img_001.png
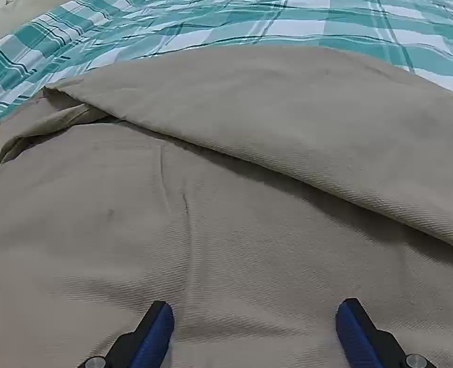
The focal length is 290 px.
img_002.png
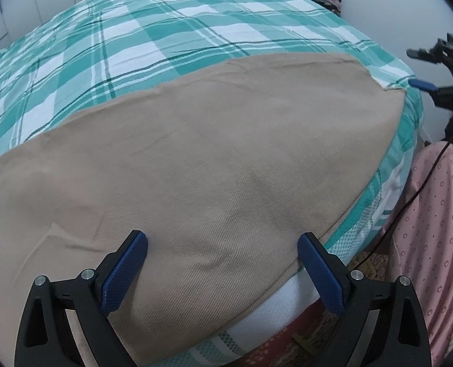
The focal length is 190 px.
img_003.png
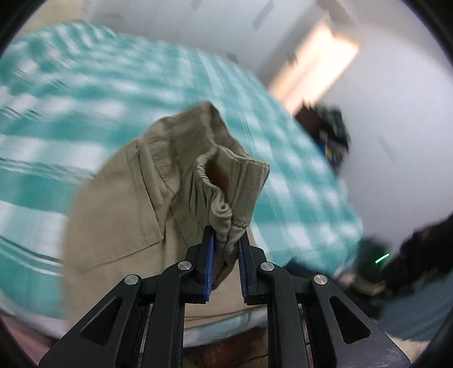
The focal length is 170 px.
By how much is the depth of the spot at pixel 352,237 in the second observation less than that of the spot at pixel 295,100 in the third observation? 2518 millimetres
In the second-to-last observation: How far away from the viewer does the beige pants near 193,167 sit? Roughly 125 millimetres
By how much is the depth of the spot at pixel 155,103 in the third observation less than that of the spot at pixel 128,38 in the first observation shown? 103 millimetres
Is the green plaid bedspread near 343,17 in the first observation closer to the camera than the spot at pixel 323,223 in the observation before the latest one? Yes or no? No
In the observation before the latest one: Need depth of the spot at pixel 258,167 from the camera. Roughly 122 millimetres
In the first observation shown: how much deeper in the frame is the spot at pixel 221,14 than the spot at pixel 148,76 Roughly 235 millimetres
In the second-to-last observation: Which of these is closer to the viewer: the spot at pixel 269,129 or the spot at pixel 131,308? The spot at pixel 131,308
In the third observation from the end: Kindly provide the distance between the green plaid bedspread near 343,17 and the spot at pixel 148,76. Roughly 315 millimetres
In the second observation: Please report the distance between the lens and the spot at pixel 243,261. Roughly 96 millimetres
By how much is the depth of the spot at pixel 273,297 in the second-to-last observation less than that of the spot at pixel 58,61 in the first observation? 544 millimetres
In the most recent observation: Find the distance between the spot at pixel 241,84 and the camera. Roughly 1036 millimetres
